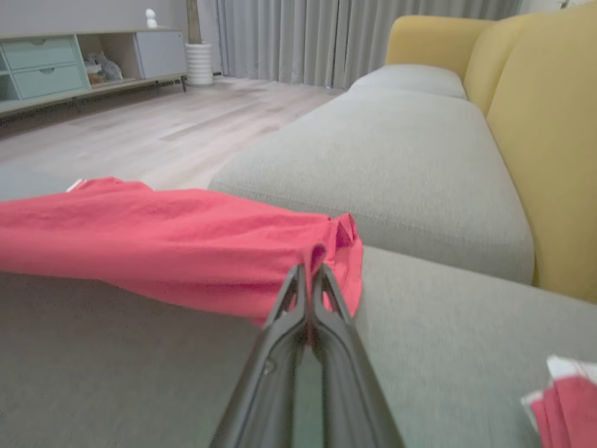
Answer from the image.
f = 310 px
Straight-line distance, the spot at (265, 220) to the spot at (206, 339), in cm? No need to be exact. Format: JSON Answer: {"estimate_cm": 9}
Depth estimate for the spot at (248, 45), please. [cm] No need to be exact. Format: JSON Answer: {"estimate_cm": 351}
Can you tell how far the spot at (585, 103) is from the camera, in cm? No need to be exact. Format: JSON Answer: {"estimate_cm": 44}
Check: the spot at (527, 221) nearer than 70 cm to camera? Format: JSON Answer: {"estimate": true}
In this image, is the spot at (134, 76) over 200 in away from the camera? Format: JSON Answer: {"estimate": false}
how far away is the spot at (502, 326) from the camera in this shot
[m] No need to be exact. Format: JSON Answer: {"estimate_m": 0.23}
